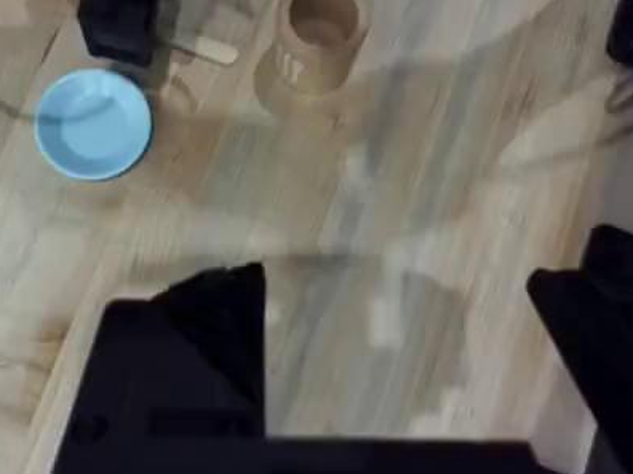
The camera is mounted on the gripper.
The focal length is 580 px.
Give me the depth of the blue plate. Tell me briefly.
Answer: 40.6 centimeters or so.
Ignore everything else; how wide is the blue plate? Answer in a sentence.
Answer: That'd be about 7.9 centimeters.
